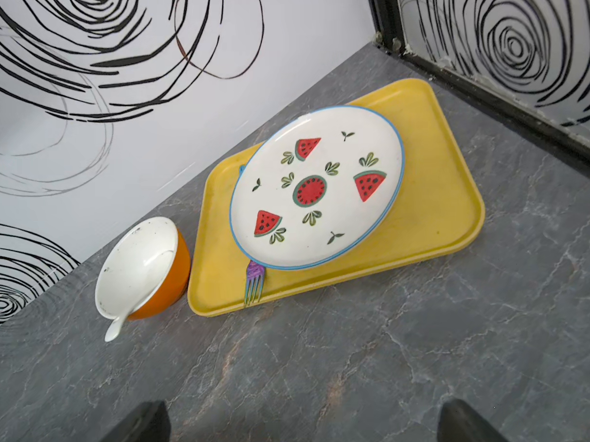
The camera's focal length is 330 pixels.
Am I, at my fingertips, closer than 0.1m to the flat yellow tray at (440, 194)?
no
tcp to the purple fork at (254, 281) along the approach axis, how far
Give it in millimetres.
The forward distance from the fingertips along the tool axis to the purple fork at (254, 281) is 221mm.
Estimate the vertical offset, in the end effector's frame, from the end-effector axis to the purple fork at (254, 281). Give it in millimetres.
In the tool frame, the vertical correction needed to align with the purple fork at (254, 281) is 109mm down.
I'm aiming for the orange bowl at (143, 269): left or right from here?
With the gripper as reference, the orange bowl at (143, 269) sits to the left.
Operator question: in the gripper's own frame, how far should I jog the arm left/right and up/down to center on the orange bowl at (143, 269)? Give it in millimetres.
In the end effector's frame, pointing the fingers straight at the orange bowl at (143, 269) calls for a shift of 202mm left and 135mm down.
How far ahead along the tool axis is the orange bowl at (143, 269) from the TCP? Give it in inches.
In the gripper's forward direction, the gap from the tips to the orange bowl at (143, 269) measures 11.1in.
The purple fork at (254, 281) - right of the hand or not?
no
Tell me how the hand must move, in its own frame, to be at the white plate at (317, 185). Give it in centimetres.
The fingertips will meet the white plate at (317, 185) after a gripper-frame move of 1.4cm right, 3.1cm down and 28.3cm forward.
